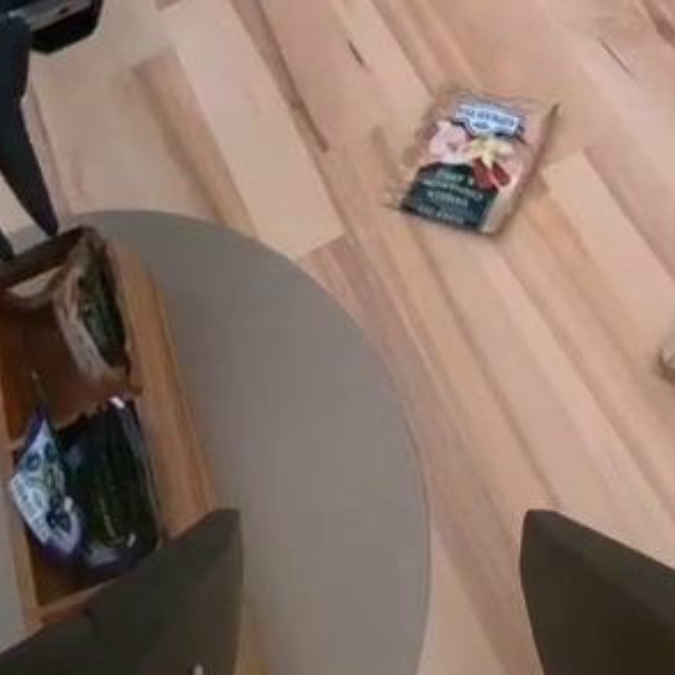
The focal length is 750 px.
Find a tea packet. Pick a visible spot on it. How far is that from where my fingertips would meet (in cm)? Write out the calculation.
Where the fingertips would meet: pixel (391, 543), depth ≈ 10.9 cm
Tea packet: pixel (475, 148), depth ≈ 36.9 cm
Forward = object depth - fingertip depth = 36.9 - 10.9 = 26.0 cm
Right of the fingertips ≈ 6.7 cm
Down from the fingertips ≈ -15.1 cm
Distance = √(forward² + right² + down²) = √(26.0² + 6.7² + (-15.1)²) = 30.8 cm
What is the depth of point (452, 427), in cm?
33.7
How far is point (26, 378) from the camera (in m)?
0.37
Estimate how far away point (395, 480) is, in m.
0.34
